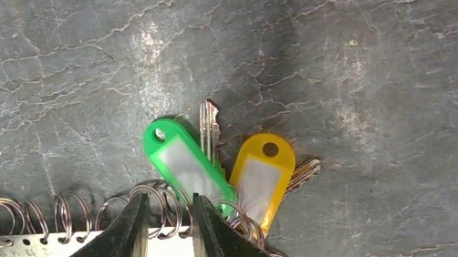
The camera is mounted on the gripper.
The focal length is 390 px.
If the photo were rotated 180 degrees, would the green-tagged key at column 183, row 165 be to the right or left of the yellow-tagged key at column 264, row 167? right
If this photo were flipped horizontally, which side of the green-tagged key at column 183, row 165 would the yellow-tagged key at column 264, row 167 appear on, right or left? left
